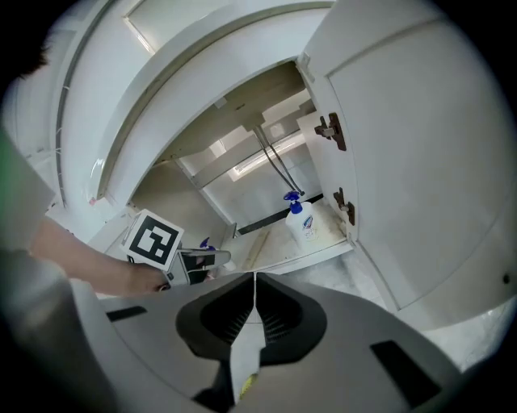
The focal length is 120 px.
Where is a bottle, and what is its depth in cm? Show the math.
Location: (300, 223)
Opposite edges: (285, 221), (314, 216)
Apparent size = sqrt((314 - 285)^2 + (221 - 216)^2) = 29 px
Real size ≈ 8.0 cm
Distance from the camera = focal length * real size / apparent size = 120 * 8.0 / 29 = 33.1 cm
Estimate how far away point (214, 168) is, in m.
0.619
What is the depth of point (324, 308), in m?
0.052
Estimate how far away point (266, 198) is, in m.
0.762
